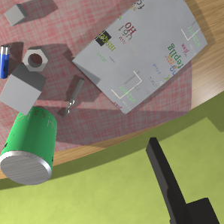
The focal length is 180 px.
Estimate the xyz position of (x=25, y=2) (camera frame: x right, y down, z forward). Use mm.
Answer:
(-111, -146, 187)

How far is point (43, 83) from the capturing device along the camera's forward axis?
237 mm

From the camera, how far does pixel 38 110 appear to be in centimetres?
27.0

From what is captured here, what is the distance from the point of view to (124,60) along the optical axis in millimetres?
254

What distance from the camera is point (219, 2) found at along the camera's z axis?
0.782ft

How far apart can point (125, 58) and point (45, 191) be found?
65.5 centimetres

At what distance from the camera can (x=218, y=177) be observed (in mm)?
480

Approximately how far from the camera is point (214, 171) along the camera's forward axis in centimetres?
49.9

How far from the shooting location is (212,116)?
0.663 metres

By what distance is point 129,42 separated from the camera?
240mm

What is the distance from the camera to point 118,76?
26.6cm

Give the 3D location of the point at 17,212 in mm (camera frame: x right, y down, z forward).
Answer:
(-364, 443, 608)

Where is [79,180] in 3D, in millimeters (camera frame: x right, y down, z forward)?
(-118, 274, 672)

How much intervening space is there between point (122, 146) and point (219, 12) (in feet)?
1.966
